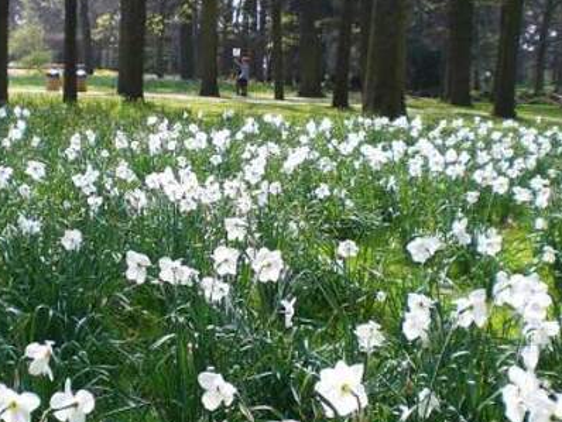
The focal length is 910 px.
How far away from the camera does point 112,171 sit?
19.9ft

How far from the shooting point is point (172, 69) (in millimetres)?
58696

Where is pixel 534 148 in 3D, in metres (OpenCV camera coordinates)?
(2.13, -0.52, 7.73)

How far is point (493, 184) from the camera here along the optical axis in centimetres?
572

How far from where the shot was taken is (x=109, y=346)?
3.10 metres

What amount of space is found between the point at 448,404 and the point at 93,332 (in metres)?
1.56

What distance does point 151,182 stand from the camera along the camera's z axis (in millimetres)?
4467

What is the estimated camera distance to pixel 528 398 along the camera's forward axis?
5.47ft

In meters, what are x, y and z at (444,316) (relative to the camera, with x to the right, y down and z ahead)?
(0.51, 0.33, 2.83)

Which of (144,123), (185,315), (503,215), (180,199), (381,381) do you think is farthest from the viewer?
(144,123)

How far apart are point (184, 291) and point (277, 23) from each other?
22183 millimetres

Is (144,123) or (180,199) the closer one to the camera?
(180,199)

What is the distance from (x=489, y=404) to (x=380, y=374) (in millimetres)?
350

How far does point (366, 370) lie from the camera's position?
2551mm

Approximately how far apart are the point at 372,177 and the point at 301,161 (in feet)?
1.82

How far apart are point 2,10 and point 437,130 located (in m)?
10.2

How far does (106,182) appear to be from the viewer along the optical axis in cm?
505

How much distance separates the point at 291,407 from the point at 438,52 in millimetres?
39425

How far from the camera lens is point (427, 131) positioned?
32.8ft

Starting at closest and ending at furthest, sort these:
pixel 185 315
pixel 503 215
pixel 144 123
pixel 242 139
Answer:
pixel 185 315 → pixel 503 215 → pixel 242 139 → pixel 144 123

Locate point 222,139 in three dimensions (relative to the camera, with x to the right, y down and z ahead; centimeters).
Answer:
(-44, -55, 692)

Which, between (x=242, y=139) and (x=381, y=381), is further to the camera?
(x=242, y=139)

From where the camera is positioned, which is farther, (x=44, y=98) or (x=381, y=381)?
(x=44, y=98)
